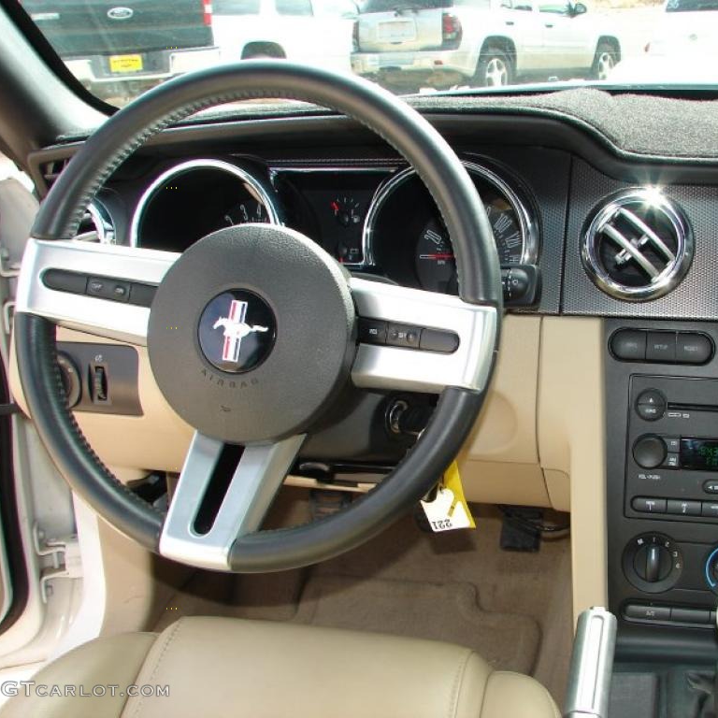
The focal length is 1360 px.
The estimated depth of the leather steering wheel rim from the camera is 101.1 cm.
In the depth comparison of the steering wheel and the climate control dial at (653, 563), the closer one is the steering wheel.
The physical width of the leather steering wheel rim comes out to 37.7 cm.
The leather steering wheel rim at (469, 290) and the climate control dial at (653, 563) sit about 41.6 cm from each other.
